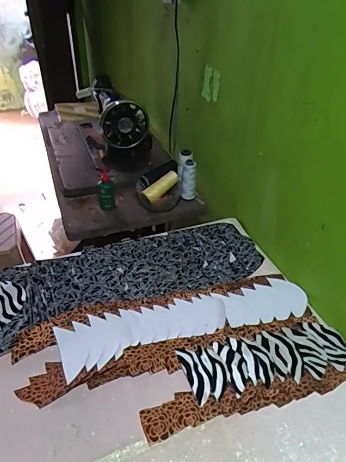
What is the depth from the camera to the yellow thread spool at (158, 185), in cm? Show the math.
Edge pixels: (146, 197), (177, 175)
Physical size across the line of sight: about 10.4 cm
Size in pixels = sqrt((177 - 146)^2 + (197 - 175)^2) = 38 px
Focal length: about 350 px
Depth = focal length * physical size / size in pixels = 350 * 10.4 / 38 = 95.8 cm
